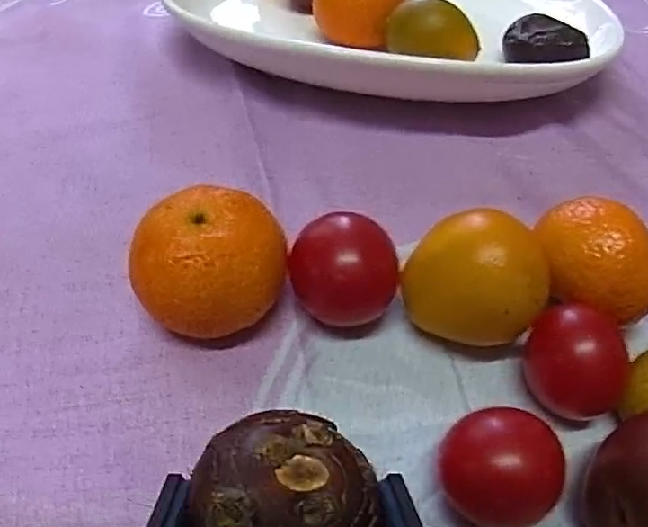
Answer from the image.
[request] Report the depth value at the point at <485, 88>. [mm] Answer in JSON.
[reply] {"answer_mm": 205}
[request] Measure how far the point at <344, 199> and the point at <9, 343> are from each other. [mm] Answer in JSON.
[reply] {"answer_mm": 121}
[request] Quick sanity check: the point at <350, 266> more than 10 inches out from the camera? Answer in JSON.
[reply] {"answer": false}
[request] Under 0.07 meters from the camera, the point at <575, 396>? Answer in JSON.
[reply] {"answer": false}
